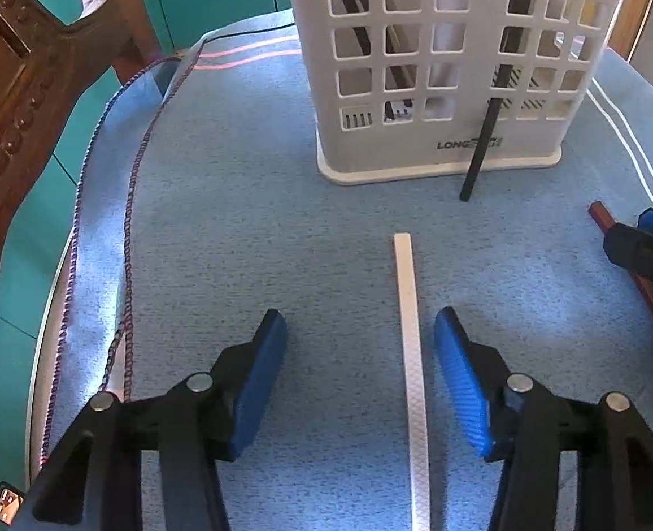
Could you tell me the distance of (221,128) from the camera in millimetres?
178

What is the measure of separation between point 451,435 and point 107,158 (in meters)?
0.23

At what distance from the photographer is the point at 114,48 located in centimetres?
15.5

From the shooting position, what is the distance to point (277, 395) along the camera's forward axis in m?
0.12

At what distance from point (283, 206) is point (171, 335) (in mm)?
76

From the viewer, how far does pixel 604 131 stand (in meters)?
0.15

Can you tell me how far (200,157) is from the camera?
0.550ft

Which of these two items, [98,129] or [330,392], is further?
[98,129]

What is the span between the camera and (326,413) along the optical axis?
113 mm

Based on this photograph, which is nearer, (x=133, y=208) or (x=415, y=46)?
(x=415, y=46)

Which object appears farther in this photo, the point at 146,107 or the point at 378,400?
the point at 146,107

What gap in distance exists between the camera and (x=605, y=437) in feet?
0.16

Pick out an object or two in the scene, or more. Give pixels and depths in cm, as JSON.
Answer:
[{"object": "black stick", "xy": [477, 149], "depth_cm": 13.8}, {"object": "white stick", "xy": [412, 375], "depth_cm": 11.5}, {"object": "white lattice utensil basket", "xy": [452, 35], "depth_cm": 9.7}]

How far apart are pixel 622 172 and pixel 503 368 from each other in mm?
158

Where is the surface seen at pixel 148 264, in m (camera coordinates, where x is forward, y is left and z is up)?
(0.139, 0.079, -0.001)

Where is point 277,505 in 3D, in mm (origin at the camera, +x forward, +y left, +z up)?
(97, 18, -82)

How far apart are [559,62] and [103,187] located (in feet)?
0.79

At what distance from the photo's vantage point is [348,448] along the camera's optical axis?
0.11m
